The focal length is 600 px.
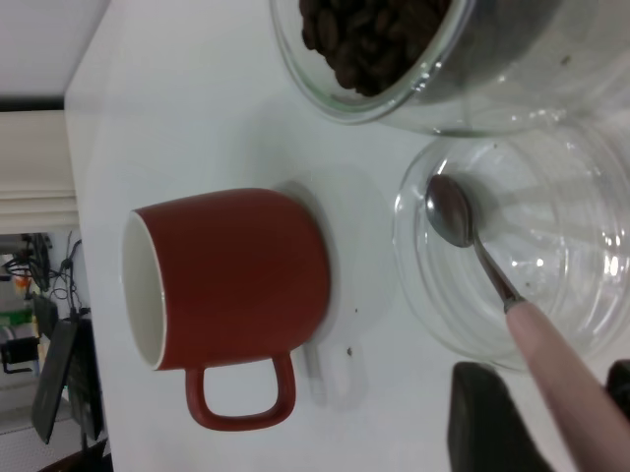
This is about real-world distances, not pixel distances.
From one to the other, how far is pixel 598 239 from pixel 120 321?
2.095ft

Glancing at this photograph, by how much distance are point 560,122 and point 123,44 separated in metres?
0.493

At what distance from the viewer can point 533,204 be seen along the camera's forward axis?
0.641 feet

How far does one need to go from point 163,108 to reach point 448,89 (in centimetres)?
39.9

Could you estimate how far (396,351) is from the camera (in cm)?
26.7

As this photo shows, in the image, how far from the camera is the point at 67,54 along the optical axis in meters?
0.729

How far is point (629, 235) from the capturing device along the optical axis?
0.169 metres

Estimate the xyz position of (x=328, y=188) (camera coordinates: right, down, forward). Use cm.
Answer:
(0.9, -2.7, 29.9)

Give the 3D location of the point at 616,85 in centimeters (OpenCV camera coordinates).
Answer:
(8.5, -4.4, 16.8)

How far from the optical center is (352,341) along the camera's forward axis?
297 mm

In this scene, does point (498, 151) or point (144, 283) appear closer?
point (498, 151)

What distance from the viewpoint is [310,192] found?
31.4 centimetres

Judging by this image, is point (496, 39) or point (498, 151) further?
point (498, 151)

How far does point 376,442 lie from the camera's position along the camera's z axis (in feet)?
0.949

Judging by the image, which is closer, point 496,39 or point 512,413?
point 512,413

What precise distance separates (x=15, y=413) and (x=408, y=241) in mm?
2930

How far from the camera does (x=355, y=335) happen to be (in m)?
0.294
